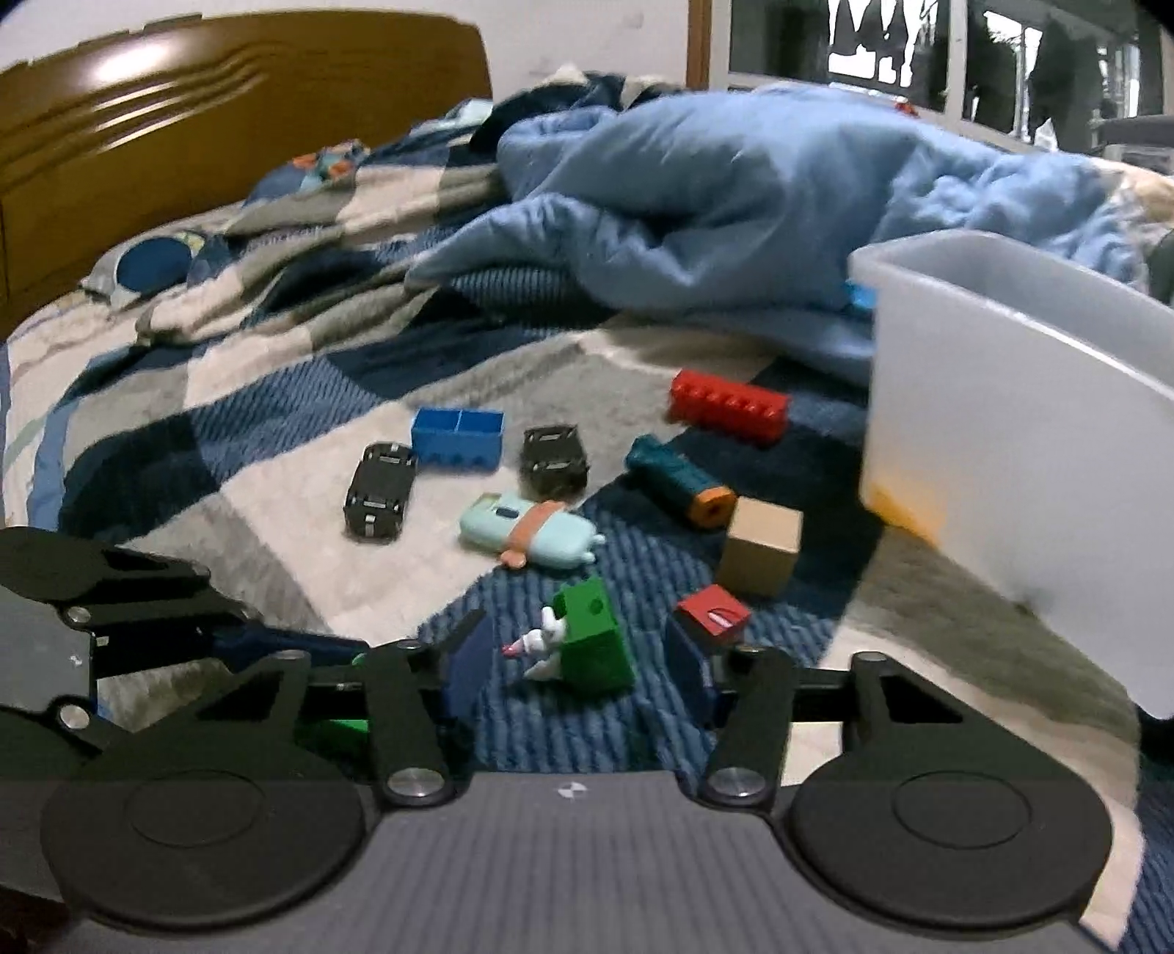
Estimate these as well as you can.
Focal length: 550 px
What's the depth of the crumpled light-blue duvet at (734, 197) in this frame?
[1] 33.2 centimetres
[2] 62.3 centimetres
1
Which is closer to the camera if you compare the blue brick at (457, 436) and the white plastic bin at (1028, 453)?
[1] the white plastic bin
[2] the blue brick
1
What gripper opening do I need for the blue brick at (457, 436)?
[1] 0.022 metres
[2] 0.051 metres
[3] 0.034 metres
3
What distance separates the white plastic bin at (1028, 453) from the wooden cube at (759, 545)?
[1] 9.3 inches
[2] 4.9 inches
2
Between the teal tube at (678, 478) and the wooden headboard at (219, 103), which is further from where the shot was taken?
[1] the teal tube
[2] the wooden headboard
2
